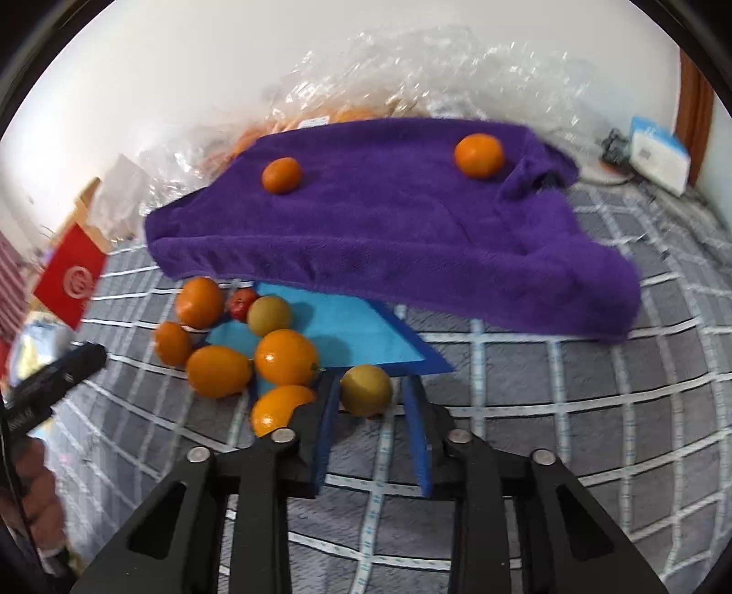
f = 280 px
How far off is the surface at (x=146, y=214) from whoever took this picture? 30.2 cm
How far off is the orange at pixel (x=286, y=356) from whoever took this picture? 13.0 cm
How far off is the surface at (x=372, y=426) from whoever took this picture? 12.5 cm
